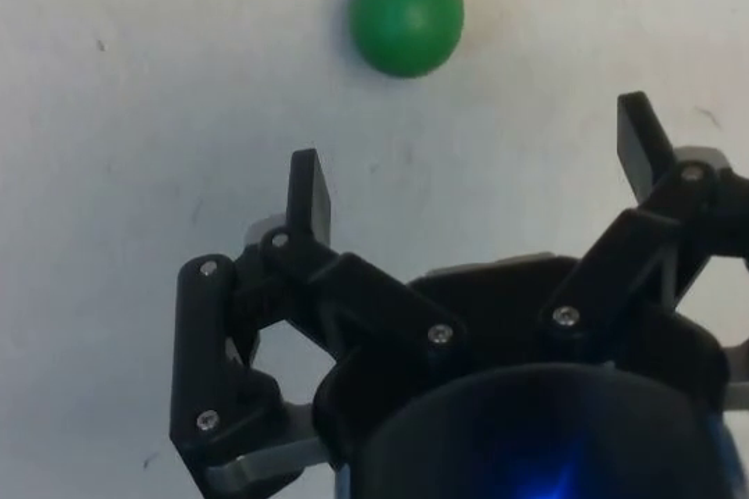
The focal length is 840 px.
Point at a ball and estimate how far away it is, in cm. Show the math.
Position in the image: (406, 3)
Edge pixels: (349, 13), (463, 13)
Span in pixels = 463 - 349 = 114 px
Actual span ≈ 4.1 cm
Distance from the camera = focal length * actual span / span in pixels = 840 * 4.1 / 114 = 30.2 cm
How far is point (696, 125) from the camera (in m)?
0.372
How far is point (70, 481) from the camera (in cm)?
49.6
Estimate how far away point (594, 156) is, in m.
0.379
